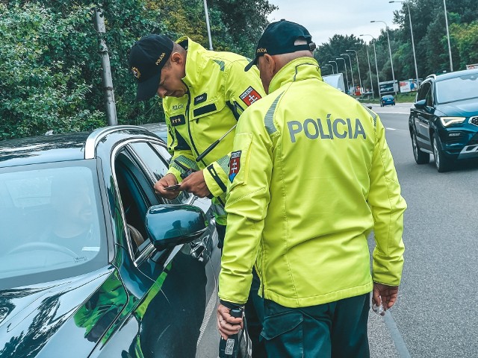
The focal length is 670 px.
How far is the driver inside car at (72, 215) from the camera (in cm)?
282.6
